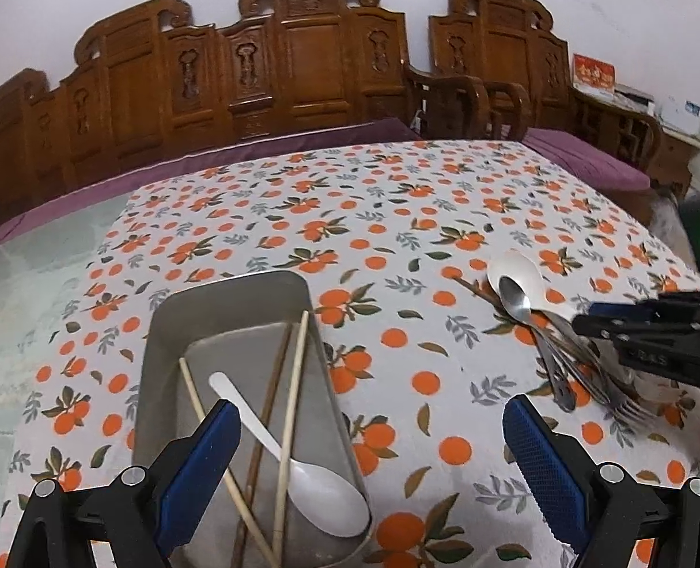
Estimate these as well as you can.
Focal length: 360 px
- Depth to the point at column 277, row 257, please. [cm] Tell me briefly.
- 37.9 cm from the camera.
- Depth to the white spoon near column 316, row 489, please. [cm] Tell me briefly.
- 17.4 cm from the camera.
- Depth to the grey metal tray near column 162, row 368, please. [cm] Tell me briefly.
- 22.8 cm from the camera.
- Depth to the point at column 317, row 278, please. [cm] Tell me briefly.
- 34.5 cm from the camera.
- Depth to the point at column 249, row 466, please. [cm] Tell me briefly.
- 19.8 cm from the camera.
- Depth to the point at column 520, row 561, please. [cm] Tell me briefly.
- 13.7 cm from the camera.
- What distance is the point at column 470, row 400 from the camera at in cm? Answer in a sentence.
- It's 23.0 cm away.
